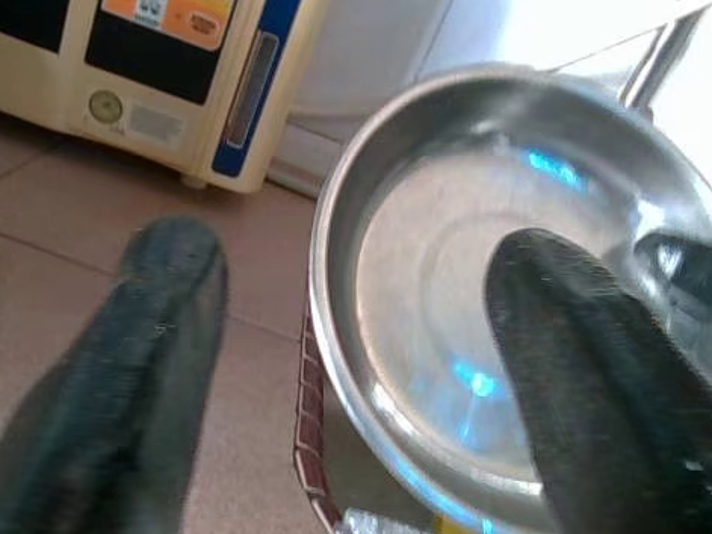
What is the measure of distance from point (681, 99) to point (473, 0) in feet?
0.671

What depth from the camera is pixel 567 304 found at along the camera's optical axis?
0.081m

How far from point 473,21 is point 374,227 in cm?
34.6

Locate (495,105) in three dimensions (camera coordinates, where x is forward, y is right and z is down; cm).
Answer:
(24.3, 5.5, -6.5)

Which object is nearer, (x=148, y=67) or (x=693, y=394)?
(x=693, y=394)

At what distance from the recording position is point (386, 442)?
175 millimetres

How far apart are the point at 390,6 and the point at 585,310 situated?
1.502ft

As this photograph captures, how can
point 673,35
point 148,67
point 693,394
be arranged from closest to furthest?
1. point 693,394
2. point 148,67
3. point 673,35

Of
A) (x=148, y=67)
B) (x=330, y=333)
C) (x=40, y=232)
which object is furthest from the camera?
(x=148, y=67)

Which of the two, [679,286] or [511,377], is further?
[679,286]

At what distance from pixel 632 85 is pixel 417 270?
380 mm

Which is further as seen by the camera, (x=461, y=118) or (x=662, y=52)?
(x=662, y=52)

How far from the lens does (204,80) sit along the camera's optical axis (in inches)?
13.15

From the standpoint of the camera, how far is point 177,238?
9.3cm

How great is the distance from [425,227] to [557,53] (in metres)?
0.347

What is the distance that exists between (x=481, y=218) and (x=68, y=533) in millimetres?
207

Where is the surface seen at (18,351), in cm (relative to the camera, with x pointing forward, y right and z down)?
(21.7, -12.4, 3.1)

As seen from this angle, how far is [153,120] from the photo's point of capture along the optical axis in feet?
1.116

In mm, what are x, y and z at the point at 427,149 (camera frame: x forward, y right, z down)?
(240, 28, -47)

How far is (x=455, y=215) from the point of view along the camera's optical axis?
23.8 centimetres

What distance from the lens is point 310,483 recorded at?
0.737 ft

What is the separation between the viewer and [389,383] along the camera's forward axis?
199mm

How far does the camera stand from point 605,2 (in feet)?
1.627
